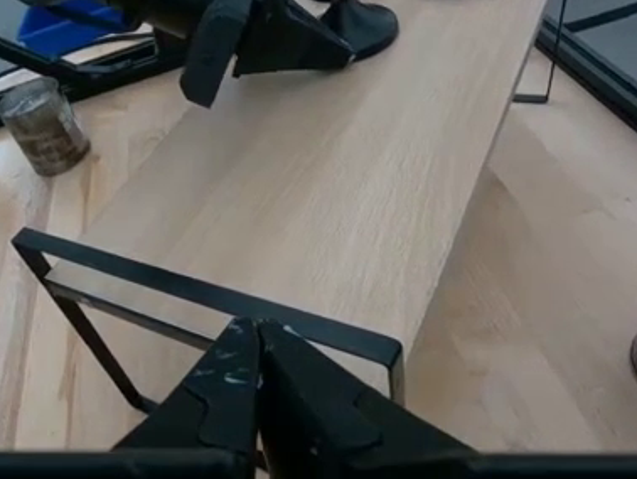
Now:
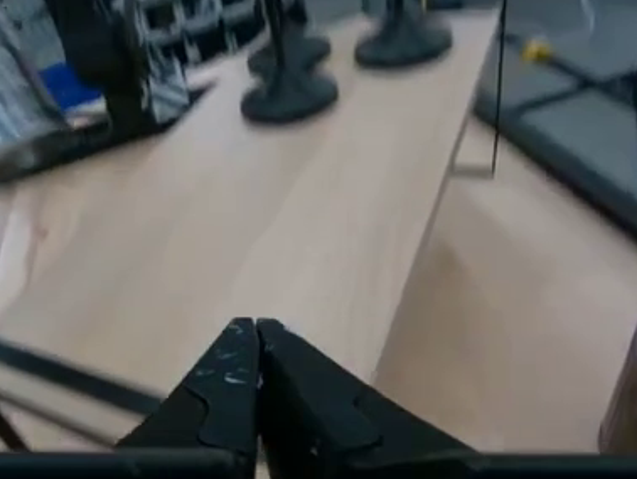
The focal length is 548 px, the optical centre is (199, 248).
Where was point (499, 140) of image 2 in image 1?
[555, 69]
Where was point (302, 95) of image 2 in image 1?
[364, 30]
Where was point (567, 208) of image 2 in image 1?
[619, 137]
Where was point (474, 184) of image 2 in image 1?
[527, 112]
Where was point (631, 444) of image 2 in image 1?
out of view
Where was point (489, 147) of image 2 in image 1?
[545, 76]
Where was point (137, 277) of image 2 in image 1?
[210, 199]
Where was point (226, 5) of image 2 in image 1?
out of view
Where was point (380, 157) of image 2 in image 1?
[441, 87]
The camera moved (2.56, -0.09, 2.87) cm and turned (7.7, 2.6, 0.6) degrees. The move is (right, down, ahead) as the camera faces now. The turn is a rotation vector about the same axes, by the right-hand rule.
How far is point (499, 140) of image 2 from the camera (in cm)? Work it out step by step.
Match in image 1: (555, 69)
Lens distortion: small
Corrected for the turn = (555, 69) rotated by (-7.7, -2.6, -0.6) degrees = (508, 148)
Shift in x = 508 − 499 = 9 px, too small to triangulate
Estimated depth ≈ 55.9 cm
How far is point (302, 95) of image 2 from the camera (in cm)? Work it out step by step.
Match in image 1: (364, 30)
Lens distortion: small
Corrected for the turn = (364, 30) rotated by (-7.7, -2.6, -0.6) degrees = (329, 112)
Shift in x = 329 − 302 = 27 px
Pixels from centre = 329 − 199 = 130 px
Depth = (focal length × move right − pixels from centre × move ahead) / shift = (548 × 2.56 − 130 × 2.87) / 27 = (1402.88 − 373.1) / 27 = 1029.78 / 27 = 38.1 cm
